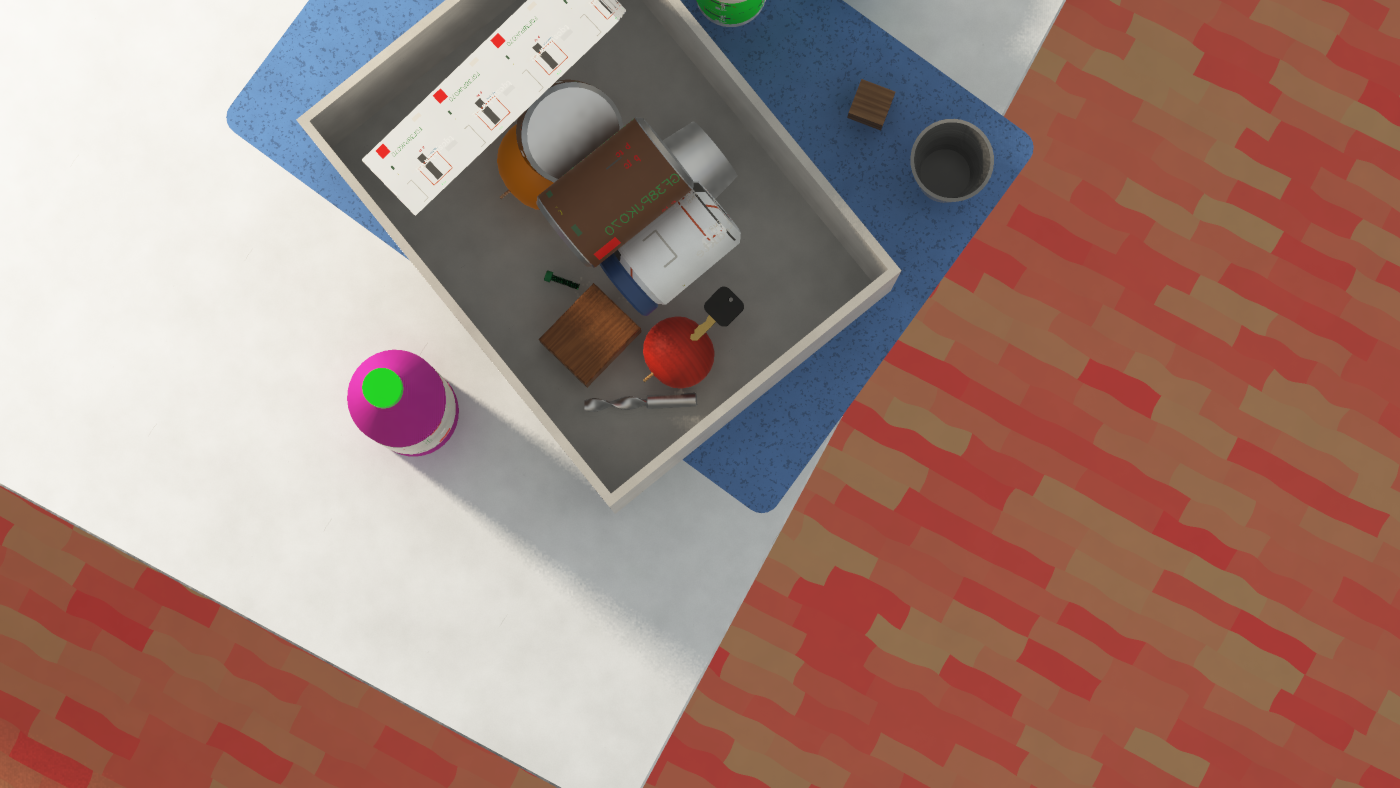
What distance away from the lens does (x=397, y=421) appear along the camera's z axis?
2820mm

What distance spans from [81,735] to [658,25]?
127.2cm

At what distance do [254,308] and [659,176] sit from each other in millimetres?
401

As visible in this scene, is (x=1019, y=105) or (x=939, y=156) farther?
(x=1019, y=105)

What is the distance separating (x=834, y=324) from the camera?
2.877 meters

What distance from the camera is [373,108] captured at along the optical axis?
3032 millimetres

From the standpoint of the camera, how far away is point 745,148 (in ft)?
10.022

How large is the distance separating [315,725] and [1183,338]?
1.039 meters

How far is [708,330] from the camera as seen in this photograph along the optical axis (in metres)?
3.045

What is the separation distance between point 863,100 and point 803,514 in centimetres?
98.4

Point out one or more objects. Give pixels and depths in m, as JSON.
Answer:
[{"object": "can", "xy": [614, 192], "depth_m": 2.871}, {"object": "key", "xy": [719, 311], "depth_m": 2.980}]

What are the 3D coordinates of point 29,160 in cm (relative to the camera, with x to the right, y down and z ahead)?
(-56.9, -19.8, 305.9)

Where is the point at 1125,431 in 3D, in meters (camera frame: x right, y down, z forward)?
(0.466, 0.041, 3.942)

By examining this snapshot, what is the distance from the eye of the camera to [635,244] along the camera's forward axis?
9.577 feet

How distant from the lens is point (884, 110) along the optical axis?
3.029 metres

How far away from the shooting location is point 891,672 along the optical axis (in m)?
3.926

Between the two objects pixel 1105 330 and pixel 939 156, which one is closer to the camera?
pixel 939 156
